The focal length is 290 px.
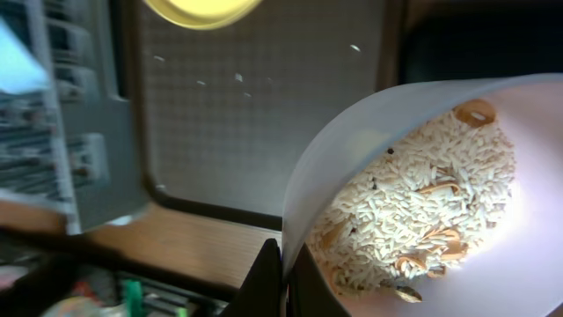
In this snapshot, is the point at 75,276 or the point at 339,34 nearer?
the point at 339,34

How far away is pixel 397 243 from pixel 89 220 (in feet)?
1.072

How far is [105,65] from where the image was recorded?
1.034 feet

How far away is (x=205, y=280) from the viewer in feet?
1.331

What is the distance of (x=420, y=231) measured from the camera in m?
0.137

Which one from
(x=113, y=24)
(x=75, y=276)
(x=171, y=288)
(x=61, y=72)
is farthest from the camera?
(x=75, y=276)

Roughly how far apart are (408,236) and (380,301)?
34 millimetres

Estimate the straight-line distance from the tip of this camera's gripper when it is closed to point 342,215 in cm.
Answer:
4.7

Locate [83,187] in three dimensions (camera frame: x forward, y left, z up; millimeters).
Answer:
(309, 214, -33)

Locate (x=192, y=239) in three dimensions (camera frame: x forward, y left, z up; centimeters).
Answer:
(39.4, 12.0, -11.4)

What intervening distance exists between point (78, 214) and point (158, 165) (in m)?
0.104

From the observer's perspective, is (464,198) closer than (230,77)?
Yes

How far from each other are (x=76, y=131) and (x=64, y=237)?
289 millimetres

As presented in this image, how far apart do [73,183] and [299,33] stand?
28.1 cm

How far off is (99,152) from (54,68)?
0.321 ft

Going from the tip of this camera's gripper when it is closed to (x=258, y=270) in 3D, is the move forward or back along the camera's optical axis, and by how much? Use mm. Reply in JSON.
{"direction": "back", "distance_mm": 25}

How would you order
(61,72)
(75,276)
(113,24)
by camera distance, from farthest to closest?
(75,276) > (113,24) > (61,72)

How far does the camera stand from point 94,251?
465 mm

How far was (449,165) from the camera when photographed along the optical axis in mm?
130

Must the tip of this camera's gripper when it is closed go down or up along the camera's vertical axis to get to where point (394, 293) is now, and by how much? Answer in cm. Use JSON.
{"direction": "down", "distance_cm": 3.2}

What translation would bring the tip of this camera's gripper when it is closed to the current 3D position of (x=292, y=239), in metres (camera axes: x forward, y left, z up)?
(-0.015, -0.004, 0.012)

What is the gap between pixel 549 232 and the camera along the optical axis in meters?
0.123

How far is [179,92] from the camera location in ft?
1.110

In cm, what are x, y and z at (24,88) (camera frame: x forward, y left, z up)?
(30.2, 27.2, 7.3)

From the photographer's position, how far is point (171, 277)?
1.398 feet

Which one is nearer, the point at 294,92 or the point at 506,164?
the point at 506,164

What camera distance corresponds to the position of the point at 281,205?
0.334 meters
